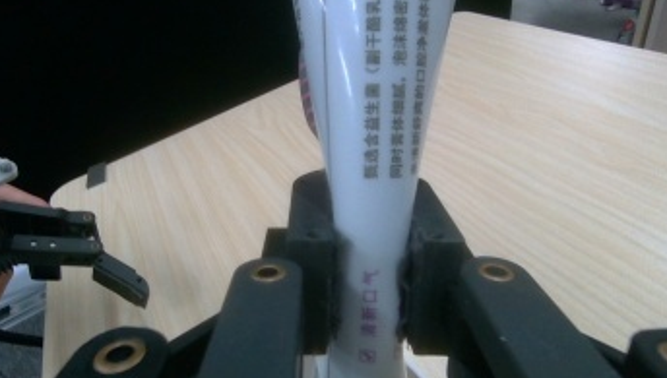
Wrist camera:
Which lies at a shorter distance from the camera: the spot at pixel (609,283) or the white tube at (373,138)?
The nearer one is the white tube at (373,138).
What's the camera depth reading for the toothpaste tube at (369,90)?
67mm, roughly.
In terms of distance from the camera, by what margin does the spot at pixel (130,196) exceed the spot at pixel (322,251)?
About 341mm further away.
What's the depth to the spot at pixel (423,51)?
Around 65mm.
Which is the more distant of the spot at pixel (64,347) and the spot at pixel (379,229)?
Probably the spot at pixel (64,347).
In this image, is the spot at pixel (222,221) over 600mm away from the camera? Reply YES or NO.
NO
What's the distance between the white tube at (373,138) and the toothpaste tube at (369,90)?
Somewhere around 8mm.
